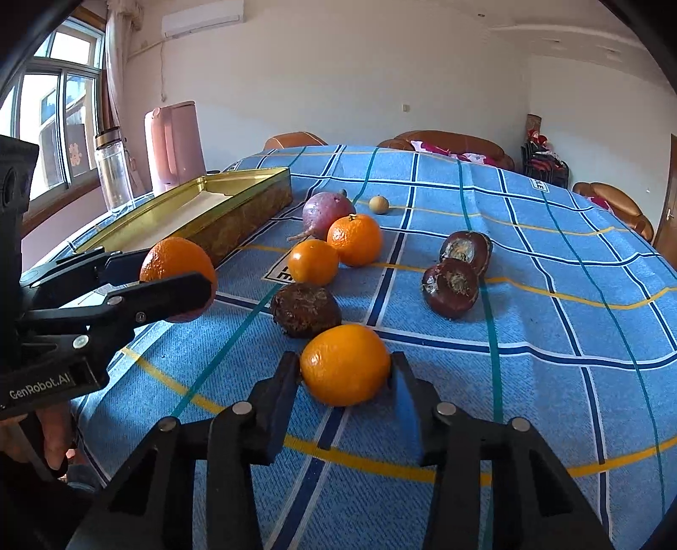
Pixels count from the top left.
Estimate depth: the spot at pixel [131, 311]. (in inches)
3.1 in.

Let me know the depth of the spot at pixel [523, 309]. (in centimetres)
15.8 cm.

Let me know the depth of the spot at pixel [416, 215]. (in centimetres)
31.1 cm.

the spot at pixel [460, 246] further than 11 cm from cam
Yes.

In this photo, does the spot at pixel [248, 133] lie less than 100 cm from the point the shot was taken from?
No.

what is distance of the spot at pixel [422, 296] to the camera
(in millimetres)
178 mm.

